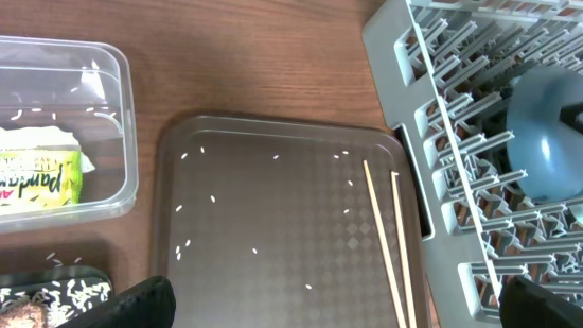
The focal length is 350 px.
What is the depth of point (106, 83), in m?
0.303
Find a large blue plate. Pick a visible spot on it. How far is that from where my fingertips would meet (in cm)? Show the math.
Where the fingertips would meet: pixel (336, 295), depth: about 9.5 cm
Large blue plate: pixel (549, 141), depth: about 42.9 cm
Ahead = object depth - fingertip depth = 42.9 - 9.5 = 33.4 cm
Right of the fingertips: about 26.5 cm
Down from the fingertips: about -7.4 cm
Total distance = sqrt(ahead^2 + right^2 + down^2) = sqrt(33.4^2 + 26.5^2 + (-7.4)^2) = 43.3 cm
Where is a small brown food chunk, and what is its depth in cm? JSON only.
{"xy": [19, 322], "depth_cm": 25.7}
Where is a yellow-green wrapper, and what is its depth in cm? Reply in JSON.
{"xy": [35, 178], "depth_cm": 27.6}
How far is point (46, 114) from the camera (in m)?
0.319
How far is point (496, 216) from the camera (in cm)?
49.5
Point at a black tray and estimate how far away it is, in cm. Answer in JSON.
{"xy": [56, 274], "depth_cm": 29.1}
